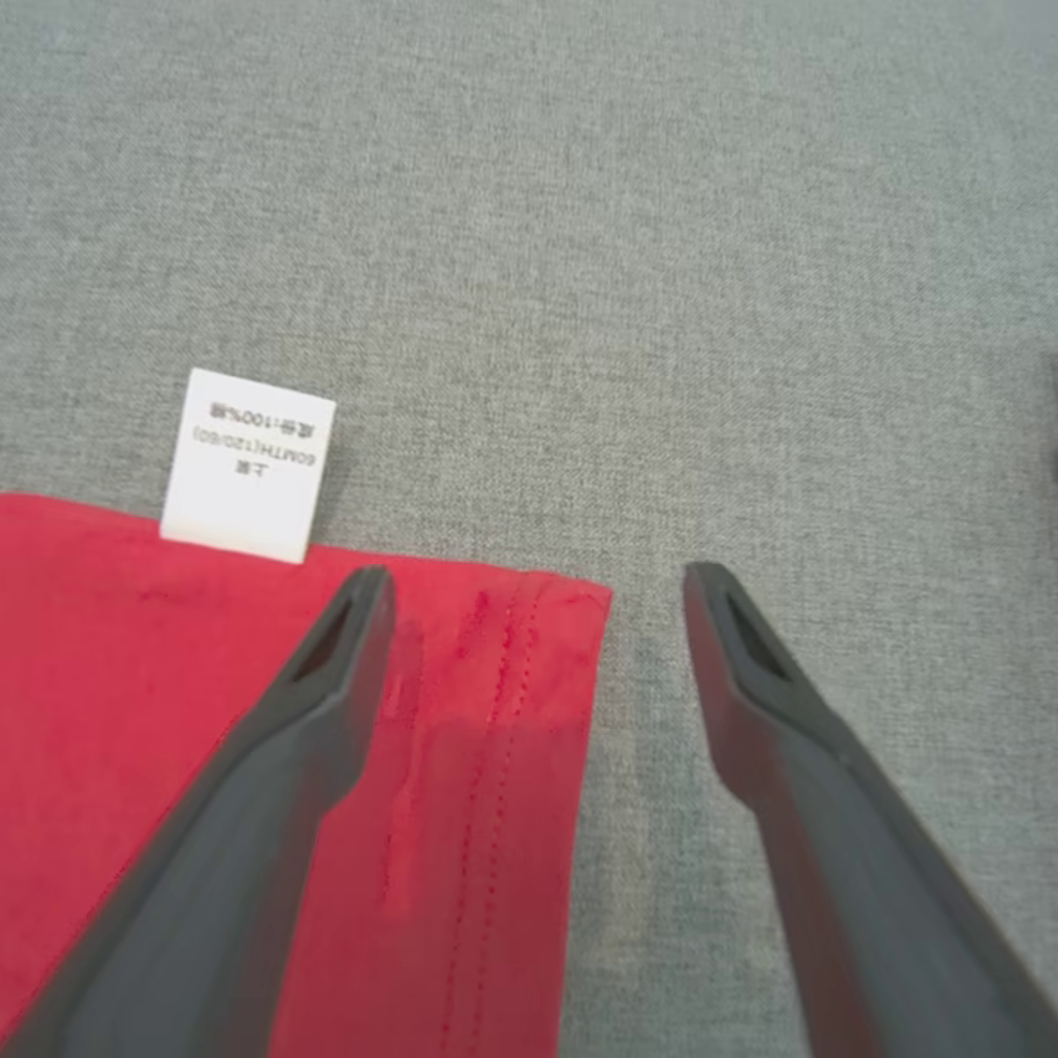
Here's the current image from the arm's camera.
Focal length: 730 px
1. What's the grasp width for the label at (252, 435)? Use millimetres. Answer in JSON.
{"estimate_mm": 26}
